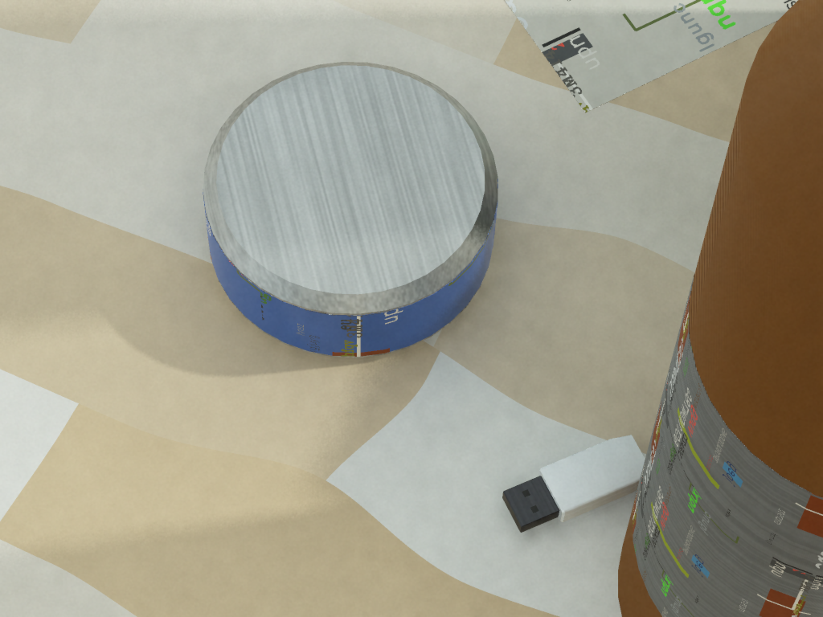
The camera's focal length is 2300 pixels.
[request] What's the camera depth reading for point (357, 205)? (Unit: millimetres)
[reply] 654 millimetres.
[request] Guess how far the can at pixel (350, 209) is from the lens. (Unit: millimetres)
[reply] 654 millimetres.
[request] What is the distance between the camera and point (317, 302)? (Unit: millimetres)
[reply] 642 millimetres.
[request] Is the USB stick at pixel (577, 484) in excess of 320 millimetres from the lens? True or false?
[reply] True.
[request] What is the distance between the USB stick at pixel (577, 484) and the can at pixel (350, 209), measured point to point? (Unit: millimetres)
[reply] 101 millimetres.
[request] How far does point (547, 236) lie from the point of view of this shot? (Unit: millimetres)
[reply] 691 millimetres.
